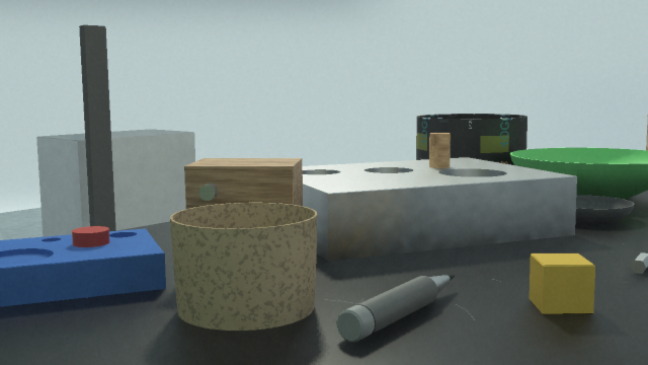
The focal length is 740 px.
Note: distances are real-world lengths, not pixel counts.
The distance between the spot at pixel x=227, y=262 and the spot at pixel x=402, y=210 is 7.3 in.
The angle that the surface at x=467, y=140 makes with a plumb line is 0°.
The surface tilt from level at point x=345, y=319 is 89°.
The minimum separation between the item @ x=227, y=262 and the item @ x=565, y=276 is 4.5 in.
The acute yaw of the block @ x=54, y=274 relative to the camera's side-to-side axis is 21°.
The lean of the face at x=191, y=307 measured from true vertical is 3°.
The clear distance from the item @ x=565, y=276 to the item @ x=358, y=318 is 1.7 in.
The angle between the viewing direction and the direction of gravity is 82°.
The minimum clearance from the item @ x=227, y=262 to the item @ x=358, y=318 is 1.2 in.
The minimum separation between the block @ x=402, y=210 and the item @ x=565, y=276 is 4.9 in.
